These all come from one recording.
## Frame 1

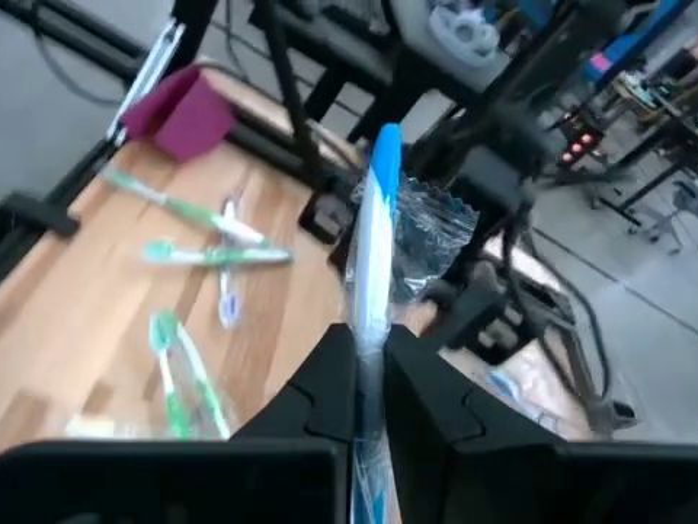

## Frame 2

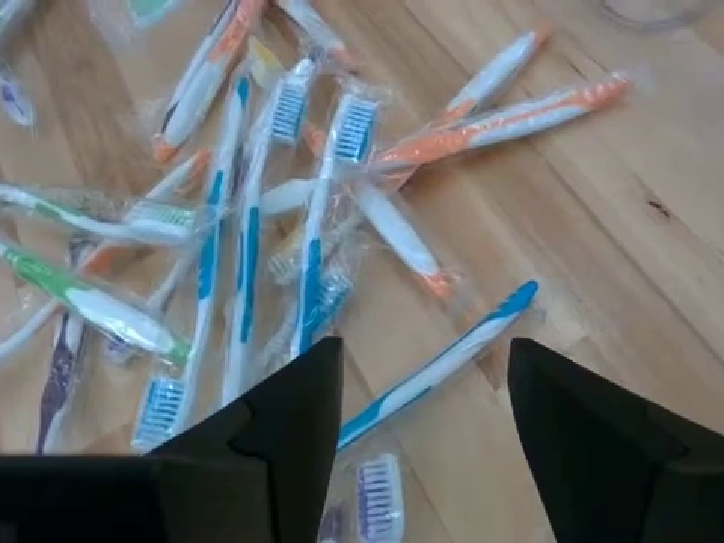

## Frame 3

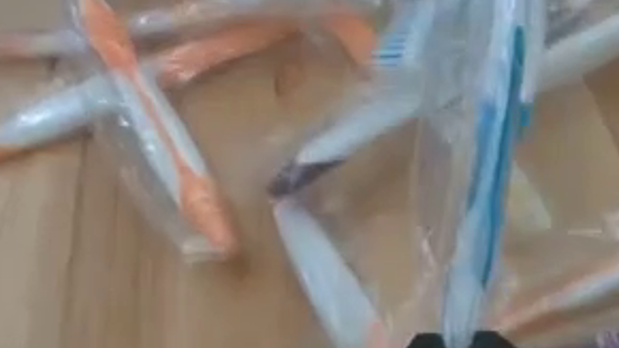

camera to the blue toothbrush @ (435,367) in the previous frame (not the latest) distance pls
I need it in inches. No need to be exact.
Approx. 8 in.
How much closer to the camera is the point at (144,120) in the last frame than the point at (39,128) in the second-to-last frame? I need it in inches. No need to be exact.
3 in.
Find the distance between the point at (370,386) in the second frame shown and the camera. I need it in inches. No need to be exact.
Approx. 8 in.
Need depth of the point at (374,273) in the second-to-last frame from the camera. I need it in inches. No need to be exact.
Approx. 9 in.
